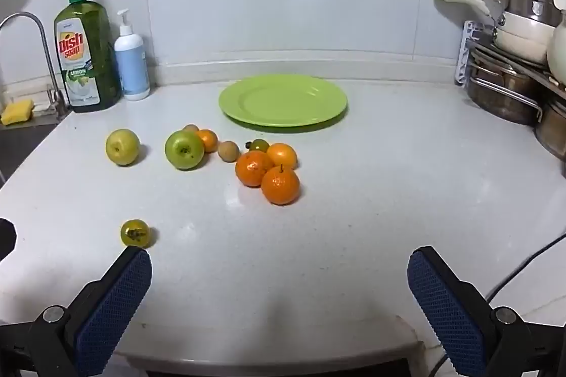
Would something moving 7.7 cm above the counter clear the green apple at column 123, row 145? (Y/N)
Y
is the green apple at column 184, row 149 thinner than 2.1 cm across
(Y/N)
N
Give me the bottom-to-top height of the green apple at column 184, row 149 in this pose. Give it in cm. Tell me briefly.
It's 4.7 cm tall.
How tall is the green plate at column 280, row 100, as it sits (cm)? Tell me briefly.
Its top is 1.8 cm up.
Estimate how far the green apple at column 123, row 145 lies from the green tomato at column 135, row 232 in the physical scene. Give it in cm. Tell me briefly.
About 15.7 cm apart.
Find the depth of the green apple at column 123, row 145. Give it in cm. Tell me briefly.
About 37.8 cm from the camera.
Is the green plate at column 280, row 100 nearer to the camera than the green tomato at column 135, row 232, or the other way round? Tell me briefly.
Looks like the green tomato.
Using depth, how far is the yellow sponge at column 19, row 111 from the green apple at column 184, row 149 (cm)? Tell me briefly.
About 57.1 cm apart.
